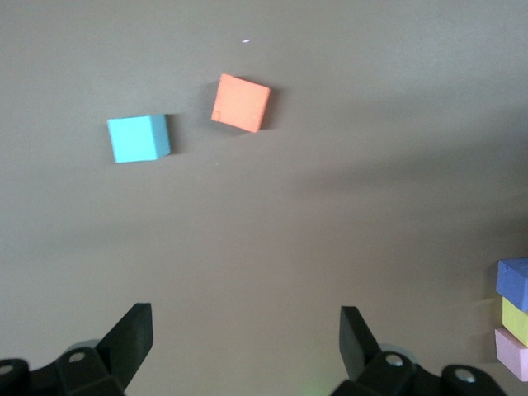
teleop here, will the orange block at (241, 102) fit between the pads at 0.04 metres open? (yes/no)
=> no
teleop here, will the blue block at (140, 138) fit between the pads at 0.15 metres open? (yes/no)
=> yes
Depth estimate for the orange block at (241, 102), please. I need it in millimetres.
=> I'd say 416 millimetres.
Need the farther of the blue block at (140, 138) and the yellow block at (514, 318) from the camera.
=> Looks like the yellow block.
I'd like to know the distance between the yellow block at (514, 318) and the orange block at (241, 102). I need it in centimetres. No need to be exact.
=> Around 57 centimetres.
